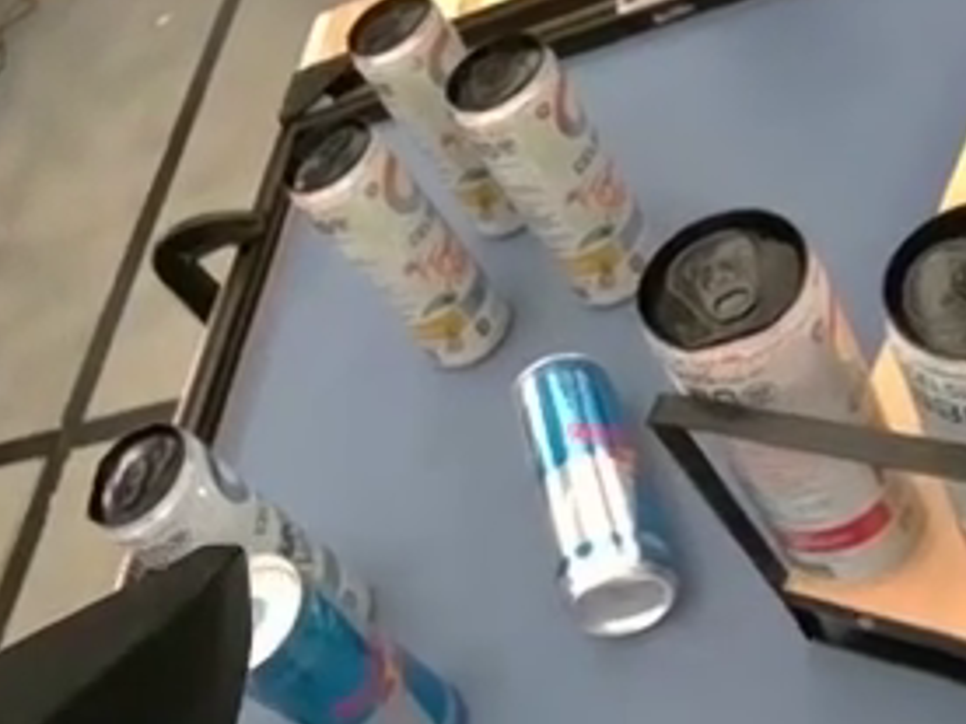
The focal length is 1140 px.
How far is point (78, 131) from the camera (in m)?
2.881
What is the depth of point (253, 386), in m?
0.733
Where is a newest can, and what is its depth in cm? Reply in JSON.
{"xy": [516, 106], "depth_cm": 52.4}
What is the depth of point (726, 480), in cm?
39.6
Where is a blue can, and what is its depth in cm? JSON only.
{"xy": [610, 529], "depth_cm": 49.3}
